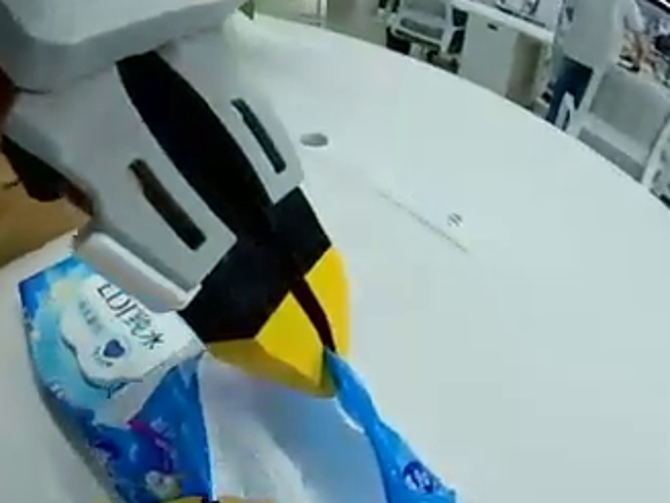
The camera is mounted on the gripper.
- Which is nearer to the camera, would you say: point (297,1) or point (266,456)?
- point (266,456)
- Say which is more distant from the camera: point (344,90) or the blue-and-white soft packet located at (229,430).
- point (344,90)
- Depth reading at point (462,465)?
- 0.260 m
